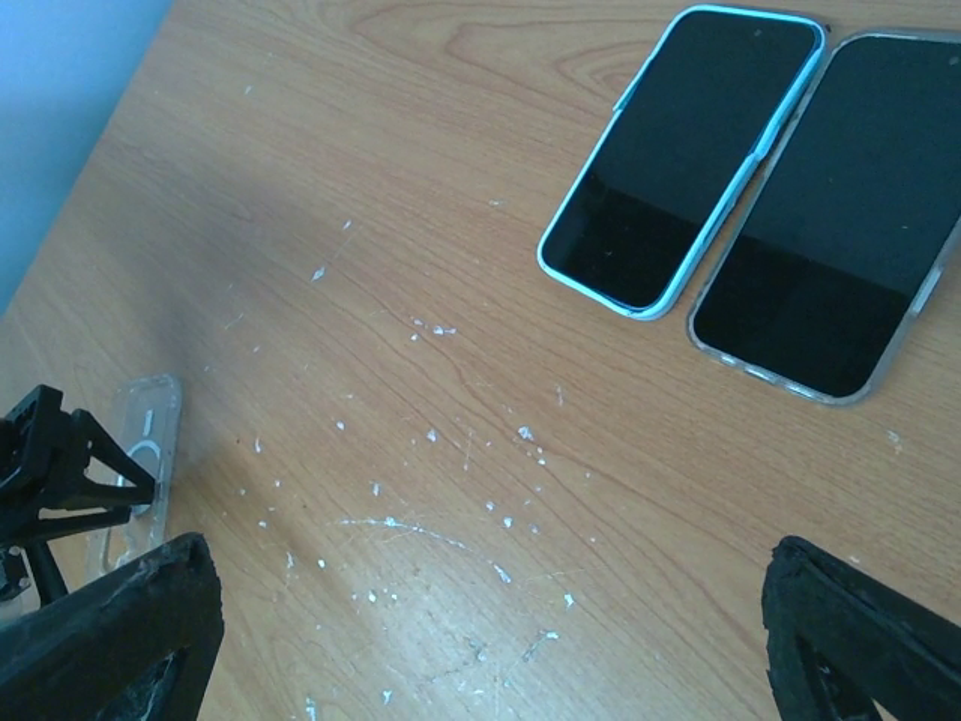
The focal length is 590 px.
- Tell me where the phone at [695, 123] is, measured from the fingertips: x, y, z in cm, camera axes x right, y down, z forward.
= (9.9, -14.1, 17.6)
